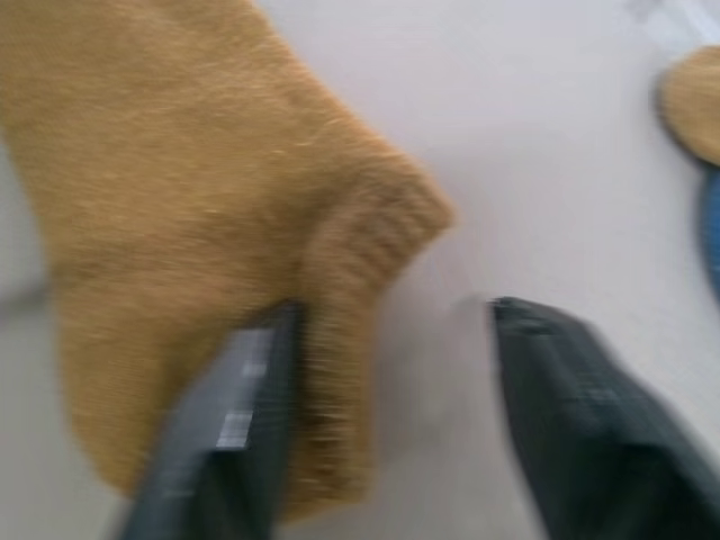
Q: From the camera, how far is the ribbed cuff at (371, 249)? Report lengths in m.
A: Approx. 0.093 meters
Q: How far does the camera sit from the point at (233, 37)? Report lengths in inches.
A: Approx. 4.8 inches
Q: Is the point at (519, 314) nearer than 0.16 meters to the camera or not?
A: Yes
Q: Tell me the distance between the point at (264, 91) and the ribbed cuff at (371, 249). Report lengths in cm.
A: Approx. 5.4 centimeters
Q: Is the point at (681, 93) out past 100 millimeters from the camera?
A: Yes
